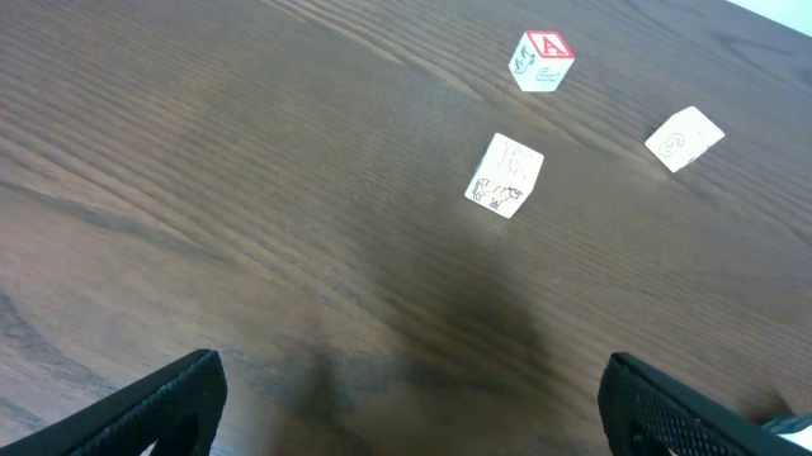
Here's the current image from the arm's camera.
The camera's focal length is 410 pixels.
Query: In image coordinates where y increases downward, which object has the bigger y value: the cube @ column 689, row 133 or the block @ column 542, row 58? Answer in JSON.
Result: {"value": "the cube"}
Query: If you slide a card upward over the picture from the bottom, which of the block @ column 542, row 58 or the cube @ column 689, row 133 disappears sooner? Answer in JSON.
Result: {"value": "the cube"}
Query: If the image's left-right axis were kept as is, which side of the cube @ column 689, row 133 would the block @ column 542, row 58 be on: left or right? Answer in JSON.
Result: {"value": "left"}
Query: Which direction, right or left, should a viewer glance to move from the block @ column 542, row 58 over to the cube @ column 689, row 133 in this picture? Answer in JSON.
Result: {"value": "right"}
